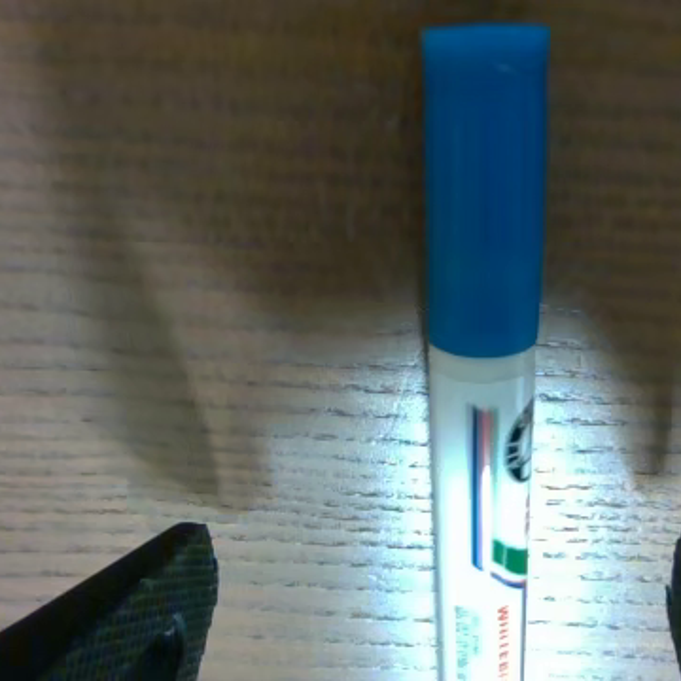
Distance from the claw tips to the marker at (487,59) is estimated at 71 mm.
